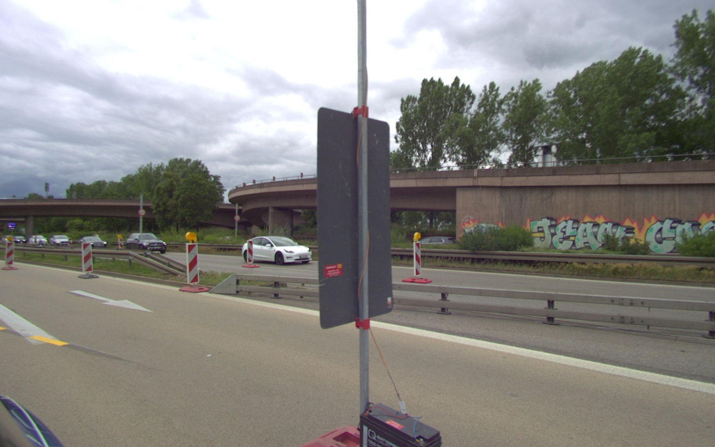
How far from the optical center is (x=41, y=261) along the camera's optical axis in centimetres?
2199

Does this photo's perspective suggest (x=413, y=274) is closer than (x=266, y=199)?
Yes

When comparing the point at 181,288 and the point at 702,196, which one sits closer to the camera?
the point at 181,288

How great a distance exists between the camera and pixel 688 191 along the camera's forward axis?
21.8 metres

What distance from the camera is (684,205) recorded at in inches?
863

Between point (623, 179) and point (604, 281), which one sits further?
point (623, 179)

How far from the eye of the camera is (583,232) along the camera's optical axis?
25.2m

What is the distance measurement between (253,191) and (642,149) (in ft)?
140

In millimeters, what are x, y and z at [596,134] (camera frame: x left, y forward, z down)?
(-21650, 36730, -7840)

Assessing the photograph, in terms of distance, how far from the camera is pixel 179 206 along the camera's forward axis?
7386 centimetres

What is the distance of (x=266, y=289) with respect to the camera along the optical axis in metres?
9.44

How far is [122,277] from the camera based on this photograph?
14.7 m

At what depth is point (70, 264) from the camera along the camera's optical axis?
19125mm

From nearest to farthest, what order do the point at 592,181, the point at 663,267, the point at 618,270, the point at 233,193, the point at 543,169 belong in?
1. the point at 663,267
2. the point at 618,270
3. the point at 592,181
4. the point at 543,169
5. the point at 233,193

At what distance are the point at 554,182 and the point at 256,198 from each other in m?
43.4

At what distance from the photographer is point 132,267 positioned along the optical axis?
15383 mm

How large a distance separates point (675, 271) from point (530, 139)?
1412 inches

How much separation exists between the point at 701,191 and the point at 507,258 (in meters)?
13.6

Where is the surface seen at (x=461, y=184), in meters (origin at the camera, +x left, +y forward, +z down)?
(-7.83, 30.61, -2.82)

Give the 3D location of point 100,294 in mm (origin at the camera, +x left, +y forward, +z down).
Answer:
(6764, 10645, 1804)

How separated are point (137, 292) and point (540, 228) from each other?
24.2 metres

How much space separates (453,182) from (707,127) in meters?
21.7

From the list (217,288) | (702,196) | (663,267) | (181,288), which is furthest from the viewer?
(702,196)
